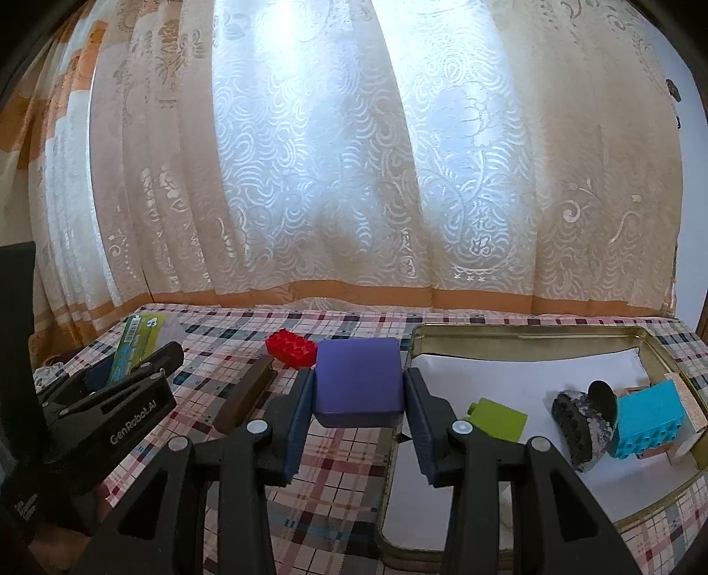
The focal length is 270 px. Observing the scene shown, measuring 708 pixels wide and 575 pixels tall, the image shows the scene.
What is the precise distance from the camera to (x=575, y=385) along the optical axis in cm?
19.0

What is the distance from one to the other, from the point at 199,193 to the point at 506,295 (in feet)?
1.556

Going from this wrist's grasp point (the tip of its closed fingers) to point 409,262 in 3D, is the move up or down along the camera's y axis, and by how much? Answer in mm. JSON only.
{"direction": "up", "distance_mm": 92}

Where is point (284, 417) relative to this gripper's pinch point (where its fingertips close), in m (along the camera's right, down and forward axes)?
(-0.025, 0.001, -0.047)

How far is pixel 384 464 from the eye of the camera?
6.74 inches

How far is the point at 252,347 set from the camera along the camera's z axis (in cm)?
32.5

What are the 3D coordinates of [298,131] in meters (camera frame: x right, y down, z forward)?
(-0.085, -0.248, 0.325)

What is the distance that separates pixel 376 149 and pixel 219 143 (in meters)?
0.220

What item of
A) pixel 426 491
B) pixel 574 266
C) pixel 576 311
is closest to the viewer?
pixel 426 491

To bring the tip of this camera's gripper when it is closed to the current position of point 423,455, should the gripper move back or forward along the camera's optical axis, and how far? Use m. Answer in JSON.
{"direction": "back", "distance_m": 0.053}

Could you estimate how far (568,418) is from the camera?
14.4 centimetres

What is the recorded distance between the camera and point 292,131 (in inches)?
12.78

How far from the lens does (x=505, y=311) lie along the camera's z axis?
0.340 meters

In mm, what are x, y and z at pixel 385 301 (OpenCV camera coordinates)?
(40, -4, 381)

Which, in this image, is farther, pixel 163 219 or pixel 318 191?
pixel 163 219

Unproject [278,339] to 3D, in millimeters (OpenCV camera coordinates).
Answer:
(-91, 39, 301)

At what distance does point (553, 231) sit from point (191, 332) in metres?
0.543

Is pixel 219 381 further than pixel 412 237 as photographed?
No

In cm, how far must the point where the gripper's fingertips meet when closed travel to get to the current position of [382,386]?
2.1

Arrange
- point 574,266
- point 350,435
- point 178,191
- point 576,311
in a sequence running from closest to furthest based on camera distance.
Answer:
point 350,435
point 574,266
point 576,311
point 178,191

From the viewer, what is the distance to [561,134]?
0.697ft

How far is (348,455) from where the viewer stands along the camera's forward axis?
0.595 feet

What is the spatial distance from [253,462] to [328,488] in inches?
4.96

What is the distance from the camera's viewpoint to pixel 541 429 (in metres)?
0.162

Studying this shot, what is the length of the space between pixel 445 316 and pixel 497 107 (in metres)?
0.275

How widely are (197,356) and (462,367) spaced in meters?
0.319
